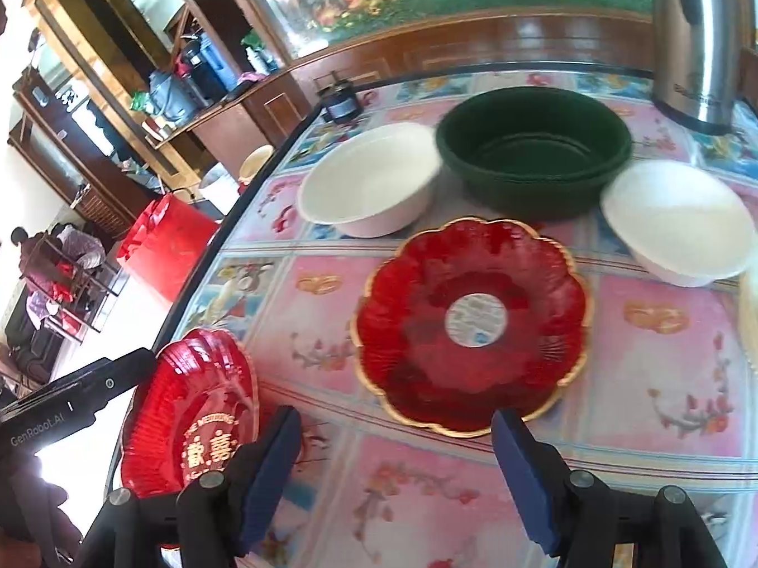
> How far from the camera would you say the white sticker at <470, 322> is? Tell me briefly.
Somewhere near 241 mm.
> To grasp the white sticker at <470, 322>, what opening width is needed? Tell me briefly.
Roughly 45 mm.
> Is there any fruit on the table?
No, there is no real fruit on the table.
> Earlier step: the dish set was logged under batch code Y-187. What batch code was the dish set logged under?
Y-187
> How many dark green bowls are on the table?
There is one dark green bowl.
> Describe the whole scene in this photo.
A table with a patterned pink and blue cover holds red dishes, white bowls, a dark green bowl and a shiny metal container. Black gripper fingers reach in from the bottom of the view. Behind the table are wooden furniture, a red bag or bin and a cluttered room.
